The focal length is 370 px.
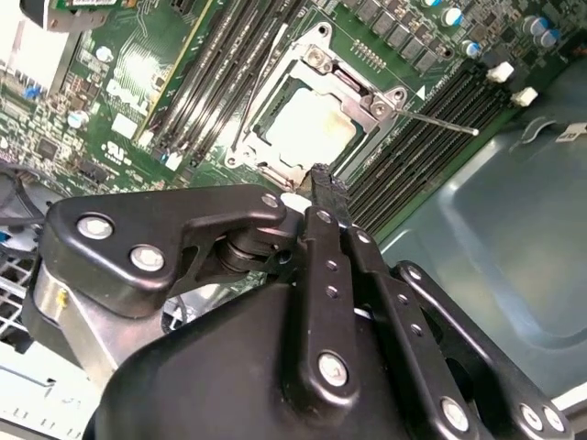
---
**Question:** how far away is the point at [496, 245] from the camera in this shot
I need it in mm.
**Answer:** 179mm

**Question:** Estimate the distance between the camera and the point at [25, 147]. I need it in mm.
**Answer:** 236mm

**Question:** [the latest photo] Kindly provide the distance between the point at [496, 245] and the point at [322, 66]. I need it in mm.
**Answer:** 131mm

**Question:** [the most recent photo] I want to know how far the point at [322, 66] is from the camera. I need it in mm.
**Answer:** 200mm

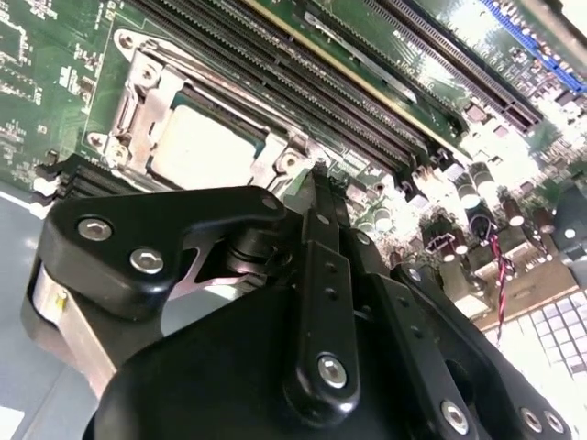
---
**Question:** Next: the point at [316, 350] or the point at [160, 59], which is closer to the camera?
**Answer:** The point at [316, 350]

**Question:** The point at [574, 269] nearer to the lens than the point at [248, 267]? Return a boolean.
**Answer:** False

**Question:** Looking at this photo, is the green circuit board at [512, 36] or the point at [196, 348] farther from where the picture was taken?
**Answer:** The green circuit board at [512, 36]

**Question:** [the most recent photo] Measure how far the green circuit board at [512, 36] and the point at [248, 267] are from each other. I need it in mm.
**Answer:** 121mm

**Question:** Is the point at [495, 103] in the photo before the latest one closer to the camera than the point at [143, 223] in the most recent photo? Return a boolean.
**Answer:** False

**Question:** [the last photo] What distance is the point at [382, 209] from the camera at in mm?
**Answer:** 184mm

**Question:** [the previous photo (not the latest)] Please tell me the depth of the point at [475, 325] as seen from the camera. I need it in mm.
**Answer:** 104mm

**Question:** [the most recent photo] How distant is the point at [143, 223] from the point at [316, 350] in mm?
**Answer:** 46mm

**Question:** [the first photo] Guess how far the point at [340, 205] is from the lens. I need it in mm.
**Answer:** 143mm

